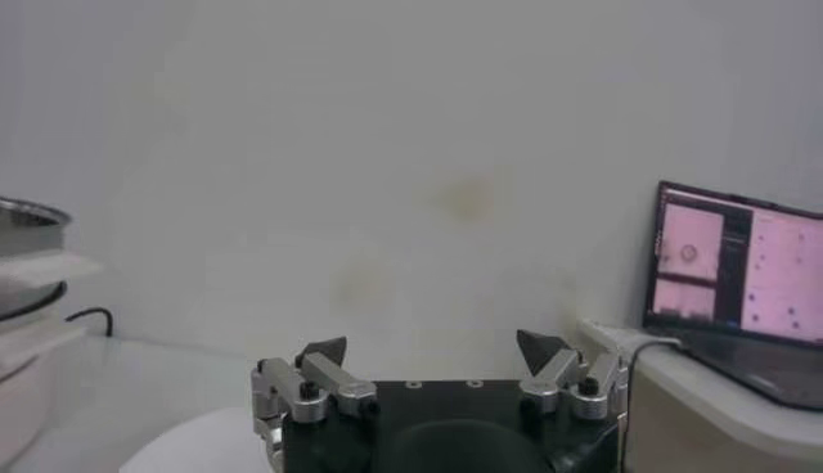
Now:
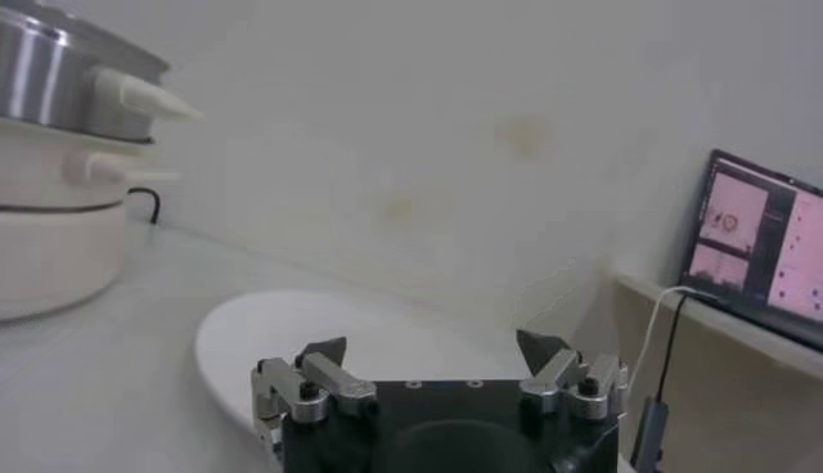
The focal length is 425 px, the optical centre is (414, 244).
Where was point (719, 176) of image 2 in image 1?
[670, 207]
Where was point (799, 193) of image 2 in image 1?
[755, 211]
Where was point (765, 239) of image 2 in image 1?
[728, 264]
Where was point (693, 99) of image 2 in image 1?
[630, 135]
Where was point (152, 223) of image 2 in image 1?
[107, 336]
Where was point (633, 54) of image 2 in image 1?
[560, 102]
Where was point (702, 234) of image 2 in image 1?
[661, 269]
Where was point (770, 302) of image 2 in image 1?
[745, 328]
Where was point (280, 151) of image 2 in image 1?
[223, 249]
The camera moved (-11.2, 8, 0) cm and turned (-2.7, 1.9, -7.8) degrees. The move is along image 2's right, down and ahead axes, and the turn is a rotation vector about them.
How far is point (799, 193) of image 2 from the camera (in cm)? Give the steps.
In image 1: (755, 211)
Lens distortion: small
With the camera's turn undone = (755, 211) rotated by (2.7, -1.9, 7.8) degrees = (736, 237)
Shift in x = 736 − 799 = -63 px
Pixels from centre = 736 − 414 = 322 px
Depth = (focal length × move right − pixels from centre × move ahead) ÷ shift = (425 × (-11.2) − 322 × 0) ÷ (-63) = (-4760 − 0) ÷ (-63) = -4760 ÷ (-63) = 75.6 cm
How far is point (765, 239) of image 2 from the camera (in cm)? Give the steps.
In image 1: (728, 264)
Lens distortion: small
With the camera's turn undone = (728, 264) rotated by (2.7, -1.9, 7.8) degrees = (702, 284)
Shift in x = 702 − 765 = -63 px
Pixels from centre = 702 − 414 = 288 px
Depth = (focal length × move right − pixels from centre × move ahead) ÷ shift = (425 × (-11.2) − 288 × 0) ÷ (-63) = (-4760 − 0) ÷ (-63) = -4760 ÷ (-63) = 75.6 cm
